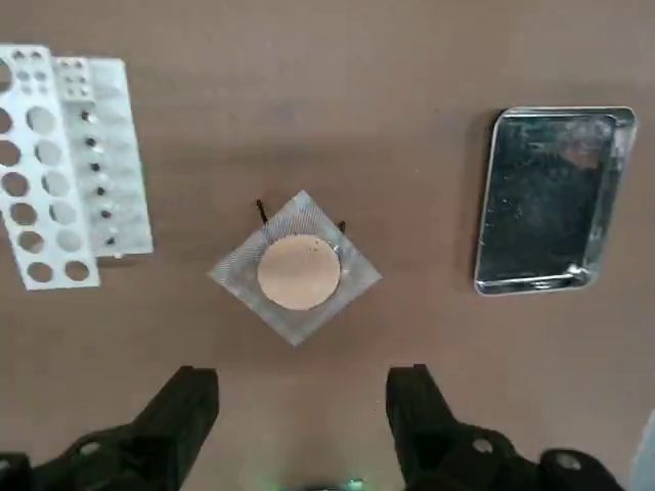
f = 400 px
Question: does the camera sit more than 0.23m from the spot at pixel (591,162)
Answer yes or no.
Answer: yes

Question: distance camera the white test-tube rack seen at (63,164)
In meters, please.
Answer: 0.358m

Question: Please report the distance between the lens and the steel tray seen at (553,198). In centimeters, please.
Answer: 56.1cm

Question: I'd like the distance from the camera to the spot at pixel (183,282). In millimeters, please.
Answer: 517mm

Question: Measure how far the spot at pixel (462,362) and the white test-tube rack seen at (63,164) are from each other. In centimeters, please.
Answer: 59.9cm

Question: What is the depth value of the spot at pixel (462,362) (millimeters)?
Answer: 642mm

